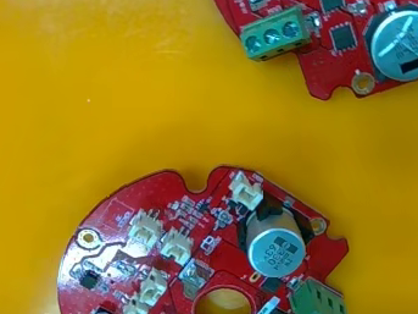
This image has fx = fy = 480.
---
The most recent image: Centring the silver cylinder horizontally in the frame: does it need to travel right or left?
left
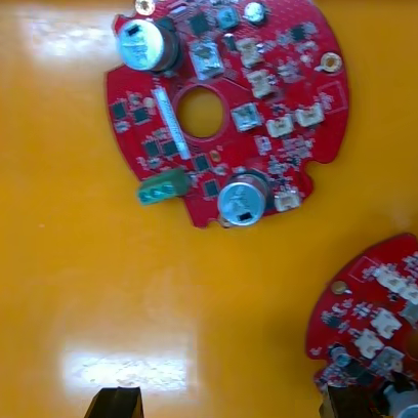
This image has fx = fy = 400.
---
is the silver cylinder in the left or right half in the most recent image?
left
